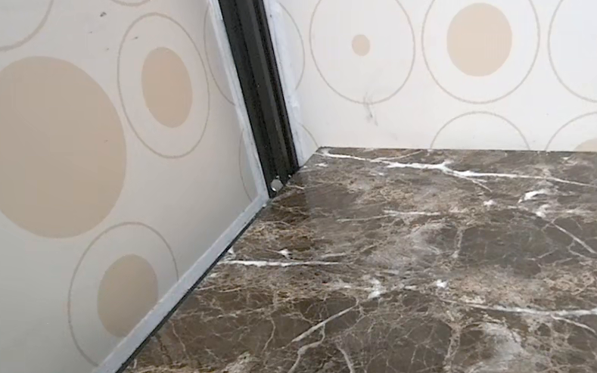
the surface at 81,300 compared to the surface at 455,27, nearer: surface at 81,300
distance from camera to the surface at 254,69 (centimeters): 51.8
the surface at 399,97 behind the surface at 523,346 (depth) (centimeters): 24.3
camera depth of the surface at 559,116 (centimeters): 43.7
depth at the surface at 522,80 (centimeters): 44.0
